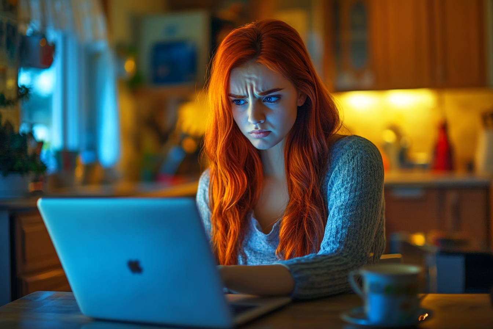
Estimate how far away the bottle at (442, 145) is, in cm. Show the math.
Endpoints: (442, 121), (442, 170)
Real size ≈ 37.1 cm
Size in the image = 170 - 121 = 49 px
Focal length ≈ 480 px
Depth = focal length × real size / size in the image = 480 × 37.1 / 49 = 363.4 cm
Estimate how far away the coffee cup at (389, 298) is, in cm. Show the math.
Endpoints: (348, 279), (419, 279)
Real size ≈ 9.8 cm
Size in the image = 419 - 348 = 71 px
Depth = focal length × real size / size in the image = 480 × 9.8 / 71 = 66.3 cm
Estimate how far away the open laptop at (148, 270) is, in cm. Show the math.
Endpoints: (37, 203), (289, 301)
Real size ≈ 38.3 cm
Size in the image = √((289 - 37)² + (301 - 203)²) = 270 px
Depth = focal length × real size / size in the image = 480 × 38.3 / 270 = 68.1 cm
